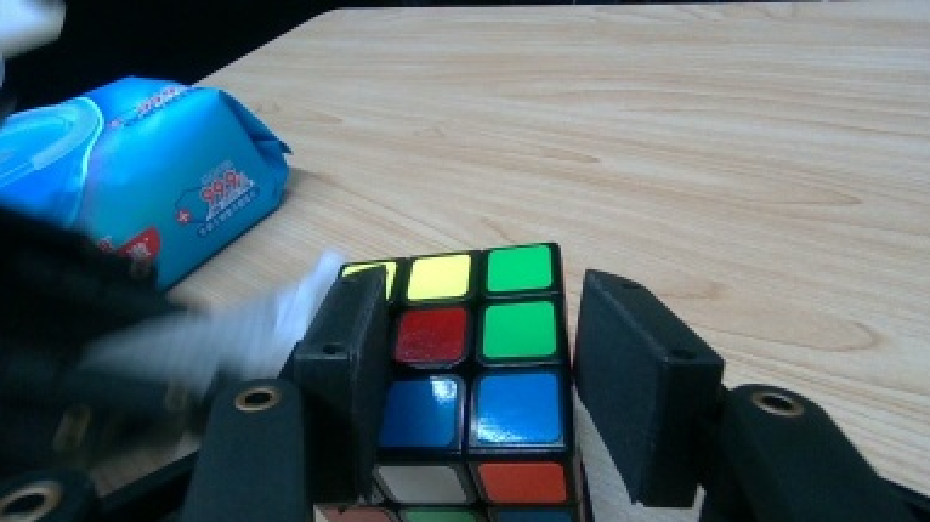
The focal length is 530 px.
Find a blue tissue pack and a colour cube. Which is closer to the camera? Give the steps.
Blue tissue pack: pixel (144, 163), depth: about 22.5 cm
Colour cube: pixel (479, 508), depth: about 8.9 cm
Compare the depths: 8.9 < 22.5
Closer: colour cube
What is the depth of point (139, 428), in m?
0.118
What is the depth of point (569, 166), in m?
0.245
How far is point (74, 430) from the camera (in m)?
0.112
